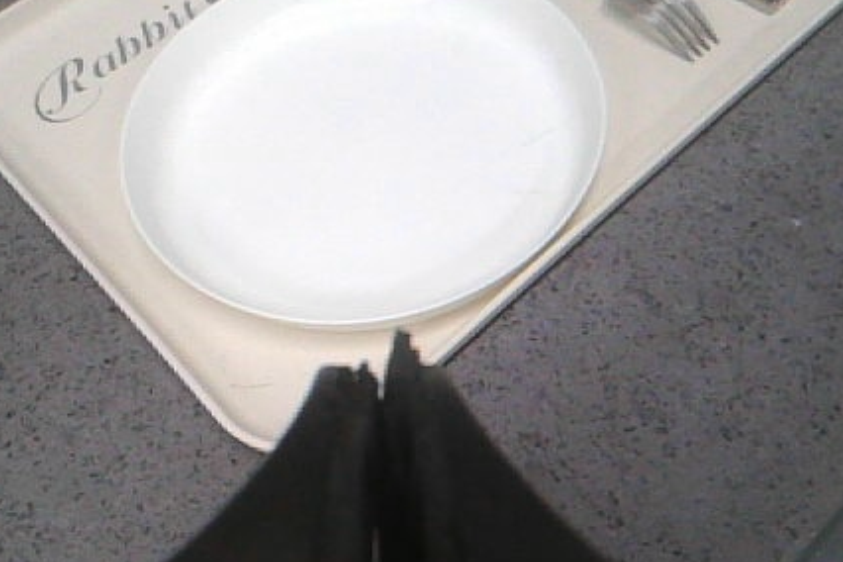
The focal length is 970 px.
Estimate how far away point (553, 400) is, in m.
0.313
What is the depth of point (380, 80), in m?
0.397
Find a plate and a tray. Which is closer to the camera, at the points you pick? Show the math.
Plate: at (369, 133), depth: about 38.1 cm
Tray: at (38, 80), depth: about 42.7 cm
Comparison: 38.1 < 42.7
Closer: plate
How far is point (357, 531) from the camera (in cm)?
8.1
